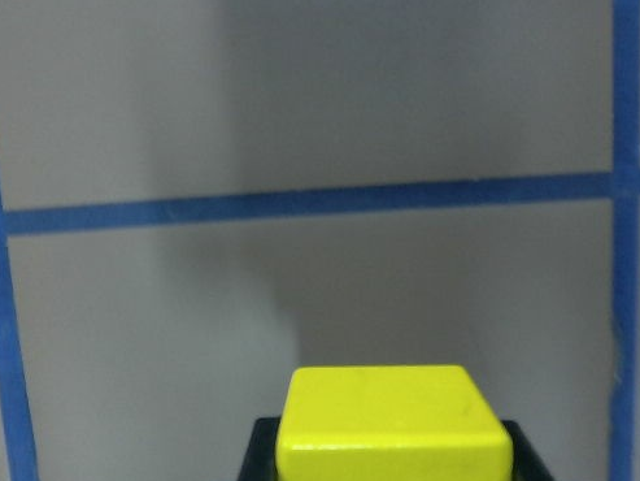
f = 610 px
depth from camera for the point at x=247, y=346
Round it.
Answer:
0.24 m.
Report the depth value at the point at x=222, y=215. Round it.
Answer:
0.23 m.
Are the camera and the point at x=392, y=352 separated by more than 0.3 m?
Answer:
No.
